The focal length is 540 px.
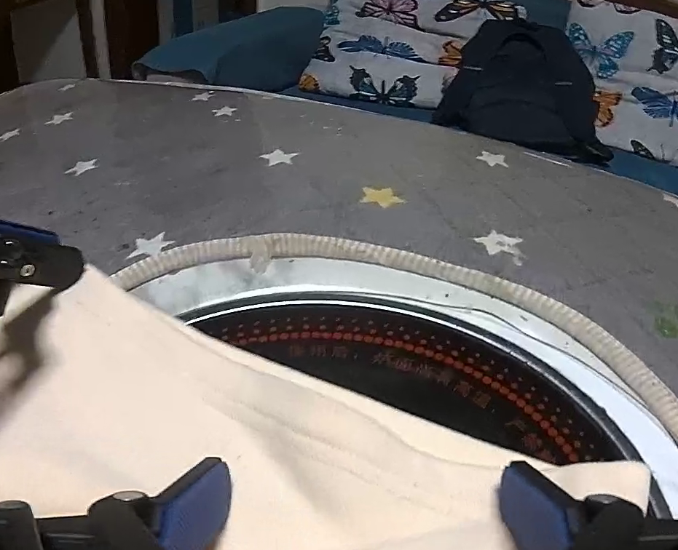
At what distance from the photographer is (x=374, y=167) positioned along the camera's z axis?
0.351m

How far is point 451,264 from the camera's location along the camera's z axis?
26.3cm

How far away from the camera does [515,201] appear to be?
32.0cm

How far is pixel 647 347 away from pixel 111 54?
9.151 feet

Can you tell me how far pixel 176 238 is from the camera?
0.911 feet

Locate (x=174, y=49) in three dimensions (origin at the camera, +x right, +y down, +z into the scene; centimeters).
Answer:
(-42.6, -59.4, 128.0)

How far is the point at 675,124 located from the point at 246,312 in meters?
1.502

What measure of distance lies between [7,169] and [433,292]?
13.40 inches

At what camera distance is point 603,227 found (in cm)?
30.2

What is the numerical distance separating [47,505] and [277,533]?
0.070 metres

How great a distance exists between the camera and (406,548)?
0.419ft

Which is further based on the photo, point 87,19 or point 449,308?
point 87,19

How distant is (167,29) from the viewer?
2.854 meters

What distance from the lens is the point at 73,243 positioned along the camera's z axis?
27.6 centimetres

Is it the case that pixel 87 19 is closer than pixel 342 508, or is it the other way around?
pixel 342 508

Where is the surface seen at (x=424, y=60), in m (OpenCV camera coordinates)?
(0.241, -0.636, 1.493)

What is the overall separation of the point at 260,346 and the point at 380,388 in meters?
0.052

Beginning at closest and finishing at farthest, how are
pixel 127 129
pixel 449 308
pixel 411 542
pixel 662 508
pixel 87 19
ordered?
pixel 411 542 → pixel 662 508 → pixel 449 308 → pixel 127 129 → pixel 87 19

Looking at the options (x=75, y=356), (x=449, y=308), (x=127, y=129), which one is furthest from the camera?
(x=127, y=129)

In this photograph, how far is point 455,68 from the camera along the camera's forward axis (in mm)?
1452

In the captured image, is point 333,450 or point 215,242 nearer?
point 333,450

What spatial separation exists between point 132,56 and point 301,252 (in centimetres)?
267.7

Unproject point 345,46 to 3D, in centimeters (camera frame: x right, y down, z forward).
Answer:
(1.4, -70.3, 156.4)
